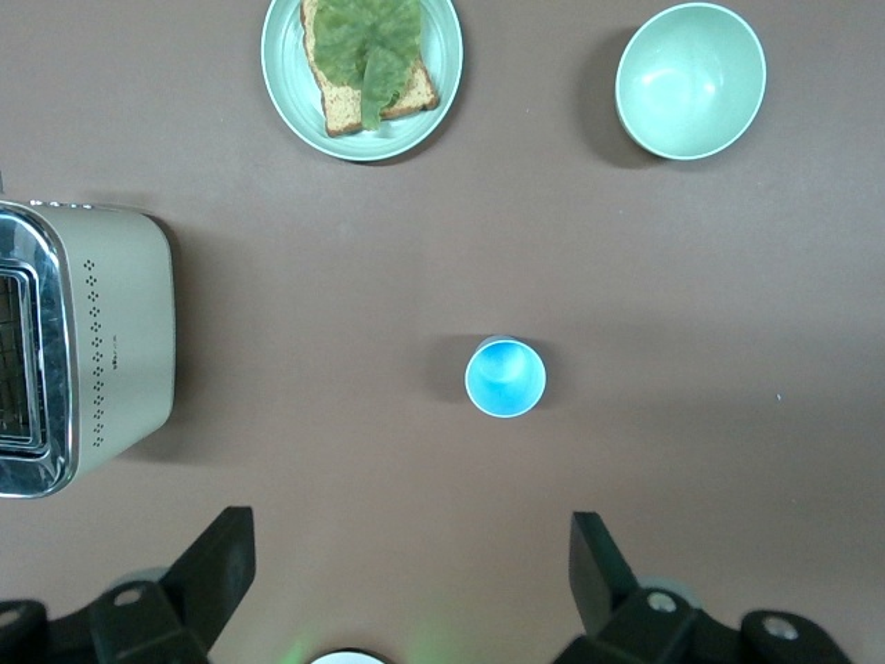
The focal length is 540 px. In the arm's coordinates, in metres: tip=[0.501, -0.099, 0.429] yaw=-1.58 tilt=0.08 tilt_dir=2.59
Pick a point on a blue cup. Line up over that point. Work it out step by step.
Blue cup: at (505, 376)
Spot straight below the gripper: (453, 334)
Error right in the picture ≈ 0.057 m
Error up in the picture ≈ -0.046 m
Picture right, in the arm's axes = (cos(yaw), sin(yaw)) = (cos(-1.58), sin(-1.58)) = (-0.009, -1.000)
Picture up, in the arm's axes = (-sin(yaw), cos(yaw)) = (1.000, -0.009)
Move = error right × picture right + error up × picture up = 0.057 × (-0.009, -1.000) + (-0.046) × (1.000, -0.009) = (-0.047, -0.057) m
Goal = tip + move = (0.501, -0.099) + (-0.047, -0.057) = (0.454, -0.156) m
Distance to move = √((-0.047)² + (-0.057)²) = 0.074 m
Lined up to begin with (within 0.02 m)? 0.074 ≥ 0.02, so no
